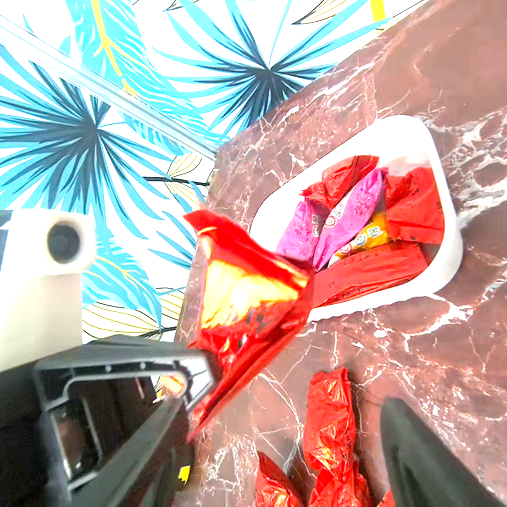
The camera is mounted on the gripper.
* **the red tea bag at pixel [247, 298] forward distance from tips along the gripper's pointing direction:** 2.4cm
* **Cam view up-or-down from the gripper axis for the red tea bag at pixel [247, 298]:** up
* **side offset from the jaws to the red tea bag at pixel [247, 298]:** left: 1.3cm
